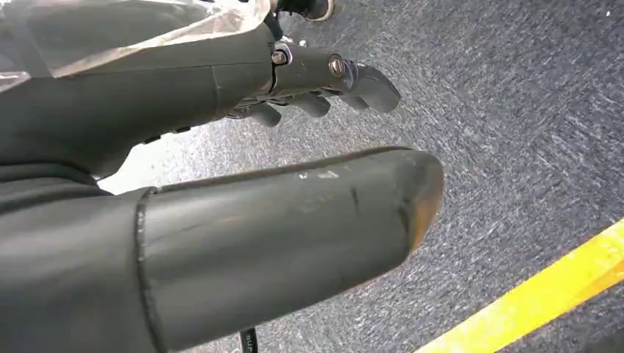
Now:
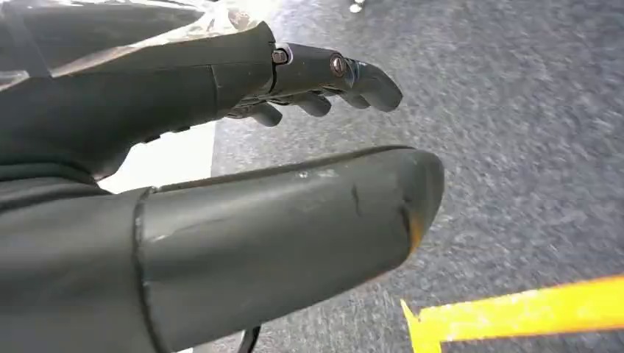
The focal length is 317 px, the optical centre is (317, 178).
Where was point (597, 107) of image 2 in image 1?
[478, 135]
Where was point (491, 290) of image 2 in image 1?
[454, 317]
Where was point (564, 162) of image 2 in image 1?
[471, 184]
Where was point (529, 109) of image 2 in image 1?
[430, 148]
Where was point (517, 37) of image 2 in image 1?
[403, 95]
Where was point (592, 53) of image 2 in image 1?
[460, 97]
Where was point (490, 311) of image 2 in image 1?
[460, 339]
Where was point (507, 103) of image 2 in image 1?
[412, 147]
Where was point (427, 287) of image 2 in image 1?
[397, 335]
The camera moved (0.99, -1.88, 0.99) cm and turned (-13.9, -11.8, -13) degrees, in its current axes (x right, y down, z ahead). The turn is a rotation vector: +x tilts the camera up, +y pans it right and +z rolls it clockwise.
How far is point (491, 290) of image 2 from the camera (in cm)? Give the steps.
In image 1: (454, 317)
Lens distortion: small
Corrected for the turn = (454, 317) rotated by (13.9, 11.8, 13) degrees = (495, 277)
Shift in y = 277 - 290 = -13 px
Pixels from centre = 277 - 178 = 99 px
Depth = (focal length * move down - pixels from centre * move ahead) / shift = (317 * (-1.88) - 99 * 0.99) / (-13) = (-595.96 - 98.01) / (-13) = -693.97 / (-13) = 53.4 cm
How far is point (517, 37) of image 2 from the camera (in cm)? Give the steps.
In image 1: (403, 95)
Lens distortion: small
Corrected for the turn = (403, 95) rotated by (13.9, 11.8, 13) degrees = (521, 28)
Shift in y = 28 - 37 = -9 px, too small to triangulate
Depth by eye ≈ 61.6 cm
